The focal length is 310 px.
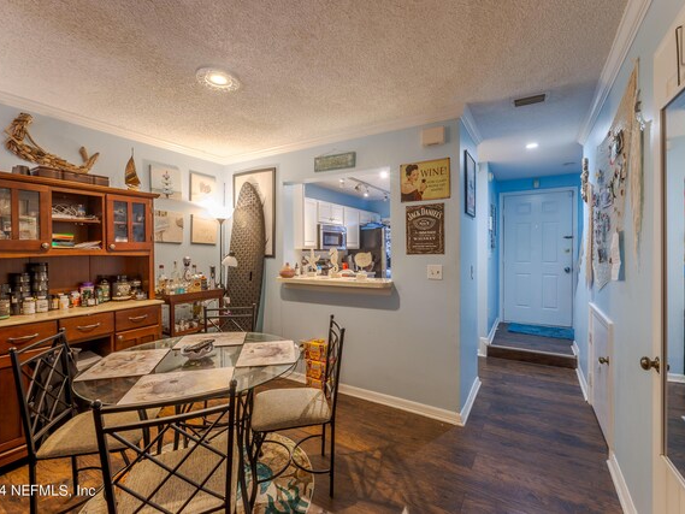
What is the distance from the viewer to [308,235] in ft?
14.1

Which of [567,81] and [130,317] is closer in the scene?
[567,81]

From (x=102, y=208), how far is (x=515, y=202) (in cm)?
539

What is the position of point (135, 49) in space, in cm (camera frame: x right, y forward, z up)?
(-115, 177, 115)

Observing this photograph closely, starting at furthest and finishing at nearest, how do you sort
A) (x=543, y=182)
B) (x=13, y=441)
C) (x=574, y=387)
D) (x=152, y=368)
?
(x=543, y=182) > (x=574, y=387) > (x=13, y=441) > (x=152, y=368)

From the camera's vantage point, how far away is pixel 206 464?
1.35 meters

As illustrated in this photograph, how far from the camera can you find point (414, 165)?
8.73 feet

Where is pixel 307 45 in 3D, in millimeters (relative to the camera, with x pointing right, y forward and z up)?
(-188, 1713, 1152)

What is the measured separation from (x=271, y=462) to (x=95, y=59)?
8.78 ft

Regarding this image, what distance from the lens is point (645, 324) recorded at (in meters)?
1.38

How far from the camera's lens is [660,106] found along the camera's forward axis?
1.14 m

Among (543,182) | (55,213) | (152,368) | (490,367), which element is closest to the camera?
(152,368)

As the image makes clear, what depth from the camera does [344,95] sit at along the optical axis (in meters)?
2.28

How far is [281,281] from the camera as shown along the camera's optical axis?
3.29m

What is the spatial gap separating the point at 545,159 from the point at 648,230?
3.07 m

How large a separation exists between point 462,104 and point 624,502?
2649 mm

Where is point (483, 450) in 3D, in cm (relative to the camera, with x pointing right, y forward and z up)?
(97, 213, -133)

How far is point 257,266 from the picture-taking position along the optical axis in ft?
11.5

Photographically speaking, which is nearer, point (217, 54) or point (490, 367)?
point (217, 54)

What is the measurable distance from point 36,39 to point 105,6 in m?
0.58

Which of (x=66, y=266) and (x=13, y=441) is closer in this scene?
(x=13, y=441)

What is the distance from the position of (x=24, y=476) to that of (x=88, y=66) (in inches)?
99.3

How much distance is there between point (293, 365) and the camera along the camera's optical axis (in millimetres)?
1663
